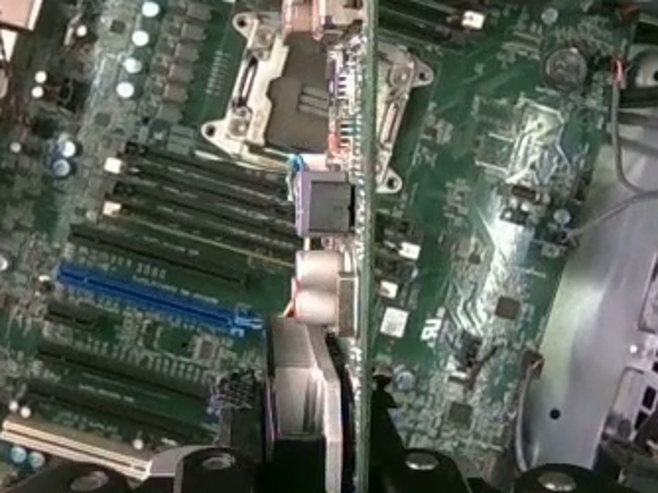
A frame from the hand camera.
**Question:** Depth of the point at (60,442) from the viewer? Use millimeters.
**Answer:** 378 mm

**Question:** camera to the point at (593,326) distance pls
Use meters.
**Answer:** 0.422 m

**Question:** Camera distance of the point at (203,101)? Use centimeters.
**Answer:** 37.7 cm

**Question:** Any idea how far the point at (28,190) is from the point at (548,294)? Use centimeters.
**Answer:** 26.6 cm

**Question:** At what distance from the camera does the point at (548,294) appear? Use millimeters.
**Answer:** 405 mm

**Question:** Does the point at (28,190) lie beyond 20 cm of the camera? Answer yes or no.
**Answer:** yes

